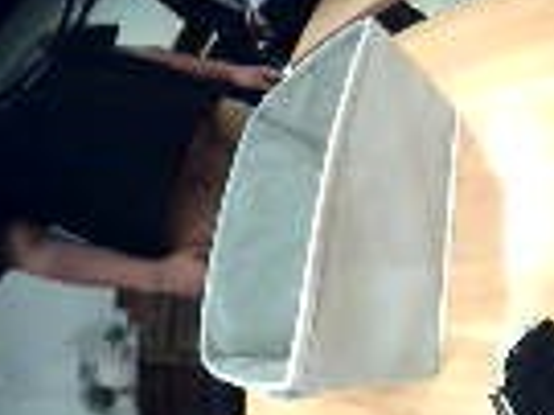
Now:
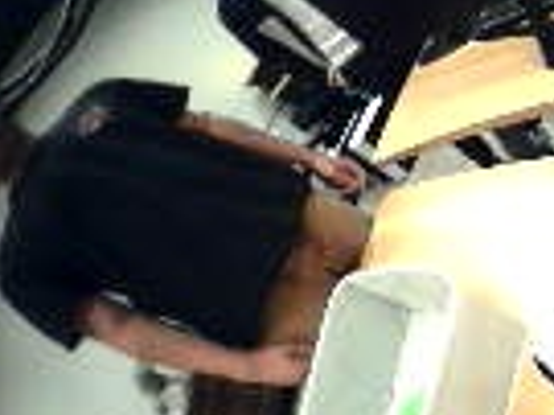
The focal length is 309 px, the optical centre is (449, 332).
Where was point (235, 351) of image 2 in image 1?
[140, 258]
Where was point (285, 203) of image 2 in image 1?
[194, 107]
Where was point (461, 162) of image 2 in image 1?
hidden
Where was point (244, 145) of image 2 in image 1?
[161, 64]
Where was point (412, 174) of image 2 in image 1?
hidden
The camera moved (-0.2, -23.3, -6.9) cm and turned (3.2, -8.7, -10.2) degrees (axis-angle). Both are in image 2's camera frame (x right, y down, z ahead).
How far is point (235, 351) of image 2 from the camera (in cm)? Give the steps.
In image 1: (140, 258)
Lens distortion: too large to triangulate
Depth by eye ≈ 54.6 cm
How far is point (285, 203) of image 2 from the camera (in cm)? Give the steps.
In image 1: (194, 107)
Lens distortion: too large to triangulate
Depth by eye ≈ 54.1 cm
